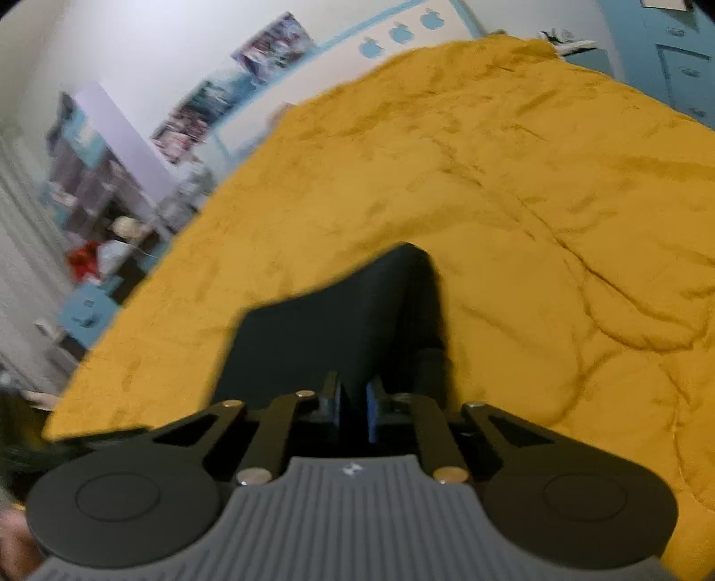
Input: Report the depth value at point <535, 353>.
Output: 0.160 m
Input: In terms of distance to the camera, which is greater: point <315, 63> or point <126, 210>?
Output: point <126, 210>
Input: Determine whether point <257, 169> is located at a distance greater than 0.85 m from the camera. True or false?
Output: true
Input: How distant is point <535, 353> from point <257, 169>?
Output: 1.211 m
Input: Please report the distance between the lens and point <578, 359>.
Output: 0.142 m
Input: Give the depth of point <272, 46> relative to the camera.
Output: 1.350 m
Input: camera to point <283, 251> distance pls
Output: 0.517 m
